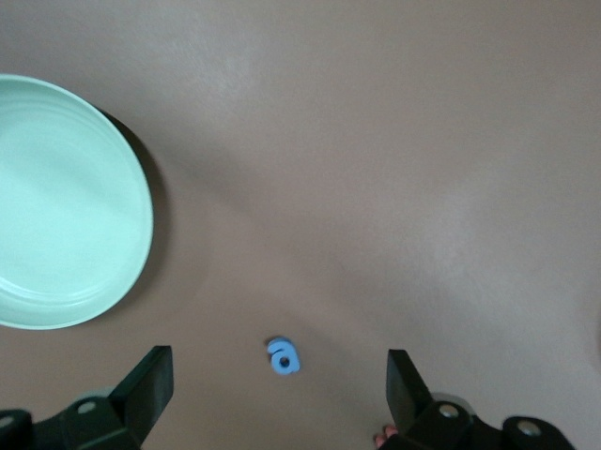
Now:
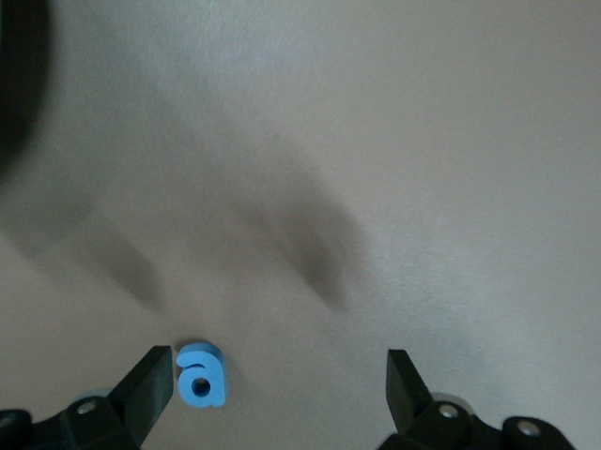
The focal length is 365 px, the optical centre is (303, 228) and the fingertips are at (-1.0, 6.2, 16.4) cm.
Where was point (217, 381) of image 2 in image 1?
[293, 357]
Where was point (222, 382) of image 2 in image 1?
[296, 357]
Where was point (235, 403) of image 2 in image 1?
[306, 368]
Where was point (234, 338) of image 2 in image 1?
[297, 331]
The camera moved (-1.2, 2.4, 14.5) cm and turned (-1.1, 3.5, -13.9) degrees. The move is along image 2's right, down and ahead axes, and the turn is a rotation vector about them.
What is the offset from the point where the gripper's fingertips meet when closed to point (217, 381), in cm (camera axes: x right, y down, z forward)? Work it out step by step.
Match in image 1: (293, 357)
Lens distortion: small
Without the rotation = (293, 357) rotated by (1.1, -3.5, 13.9) degrees = (241, 341)
Shift in y = 341 - 381 = -40 px
Pixels from centre = 341 - 228 = 113 px
Depth = (focal length * move down - pixels from centre * move ahead) / shift = (365 * 2.4 - 113 * 14.5) / (-40) = (876 - 1638.5) / (-40) = -762.5 / (-40) = 19.1 cm
Right of the camera = (x - centre x) * depth / focal length = (217 - 303) * 19.1 / 365 = -4.5 cm
Down from the camera = (y - centre y) * depth / focal length = (381 - 228) * 19.1 / 365 = 8.0 cm
Offset = (right, down, depth) - fingertips = (-4.5, 8.0, 19.1) - (-1.0, 6.2, 16.4) = (-3.5, 1.8, 2.7) cm
Between the fingers? no
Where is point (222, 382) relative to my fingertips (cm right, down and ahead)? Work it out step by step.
Match in image 1: (296, 357)
Lens distortion: small
Without the rotation = (296, 357) rotated by (1.1, -3.5, 13.9) degrees = (244, 342)
Shift in y = 342 - 382 = -40 px
Pixels from centre = 342 - 228 = 114 px
Depth = (focal length * move down - pixels from centre * move ahead) / shift = (365 * 2.4 - 114 * 14.5) / (-40) = (876 - 1653) / (-40) = -777 / (-40) = 19.4 cm
Right of the camera = (x - centre x) * depth / focal length = (222 - 303) * 19.4 / 365 = -4.3 cm
Down from the camera = (y - centre y) * depth / focal length = (382 - 228) * 19.4 / 365 = 8.2 cm
Offset = (right, down, depth) - fingertips = (-4.3, 8.2, 19.4) - (-1.0, 6.2, 16.4) = (-3.3, 2.0, 3.0) cm
Between the fingers? no
